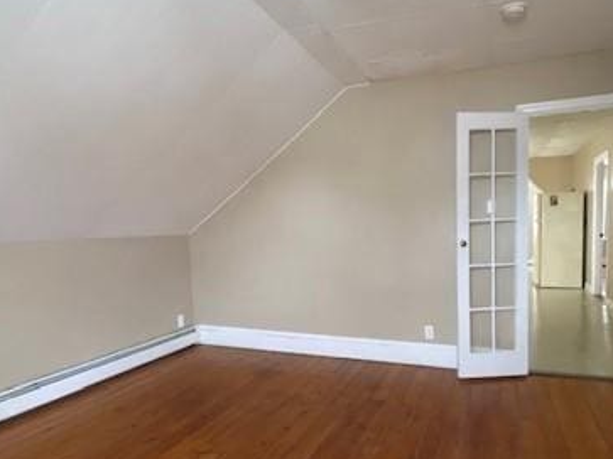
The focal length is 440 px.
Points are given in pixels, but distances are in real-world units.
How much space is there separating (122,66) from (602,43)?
3105 mm

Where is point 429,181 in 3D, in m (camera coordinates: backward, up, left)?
(-3.62, 0.40, -1.04)

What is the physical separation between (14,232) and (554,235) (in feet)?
25.1

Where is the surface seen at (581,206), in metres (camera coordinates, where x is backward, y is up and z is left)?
(-7.19, 0.38, -4.71)

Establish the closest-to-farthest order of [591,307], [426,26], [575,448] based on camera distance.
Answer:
[575,448]
[426,26]
[591,307]

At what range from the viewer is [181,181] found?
371 centimetres

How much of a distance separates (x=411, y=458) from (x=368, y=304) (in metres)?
1.69

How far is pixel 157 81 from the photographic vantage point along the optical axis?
104 inches

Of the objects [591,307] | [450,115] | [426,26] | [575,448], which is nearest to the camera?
[575,448]

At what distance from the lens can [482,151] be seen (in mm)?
3412

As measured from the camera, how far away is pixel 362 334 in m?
3.88

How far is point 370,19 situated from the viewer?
268 cm

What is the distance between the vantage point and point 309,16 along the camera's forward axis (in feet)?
8.83

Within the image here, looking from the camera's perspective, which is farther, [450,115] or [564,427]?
[450,115]

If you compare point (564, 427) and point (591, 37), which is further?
point (591, 37)

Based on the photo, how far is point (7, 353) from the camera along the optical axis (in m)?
3.01

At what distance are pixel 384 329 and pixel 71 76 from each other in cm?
289

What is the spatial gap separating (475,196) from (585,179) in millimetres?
5011

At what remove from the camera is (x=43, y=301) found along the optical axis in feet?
10.6

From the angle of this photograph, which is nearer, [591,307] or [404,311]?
[404,311]

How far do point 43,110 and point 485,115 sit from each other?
288 cm

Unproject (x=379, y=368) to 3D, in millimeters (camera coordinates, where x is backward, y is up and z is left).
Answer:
(-3639, -1190, -631)

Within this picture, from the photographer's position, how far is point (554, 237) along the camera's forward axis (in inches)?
291
